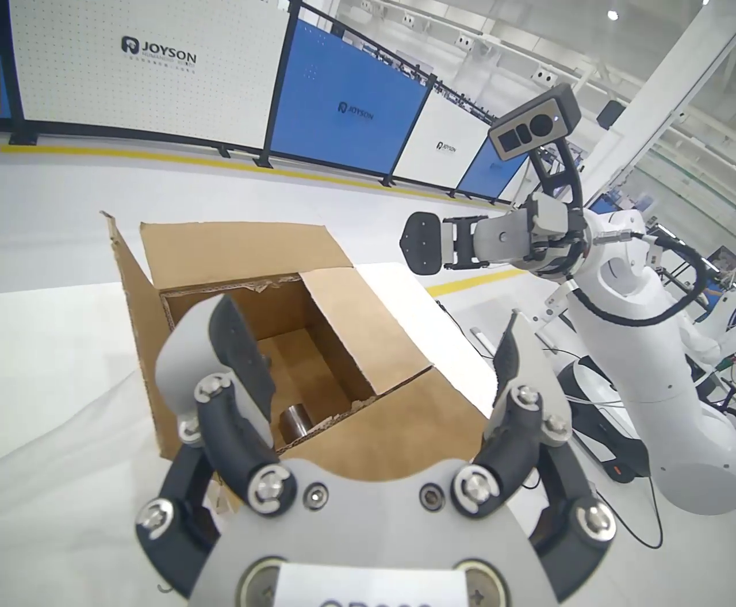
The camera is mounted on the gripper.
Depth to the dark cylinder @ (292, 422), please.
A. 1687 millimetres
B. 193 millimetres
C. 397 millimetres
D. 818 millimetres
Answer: C. 397 millimetres
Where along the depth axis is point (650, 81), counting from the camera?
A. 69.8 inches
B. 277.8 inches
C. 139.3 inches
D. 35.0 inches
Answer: C. 139.3 inches
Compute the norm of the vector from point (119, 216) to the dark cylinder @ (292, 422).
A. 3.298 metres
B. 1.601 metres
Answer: B. 1.601 metres
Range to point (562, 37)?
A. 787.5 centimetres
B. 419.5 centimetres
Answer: B. 419.5 centimetres
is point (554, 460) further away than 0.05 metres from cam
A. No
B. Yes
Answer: B. Yes
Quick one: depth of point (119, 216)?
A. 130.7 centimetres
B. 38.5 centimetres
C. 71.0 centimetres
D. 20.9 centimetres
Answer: A. 130.7 centimetres
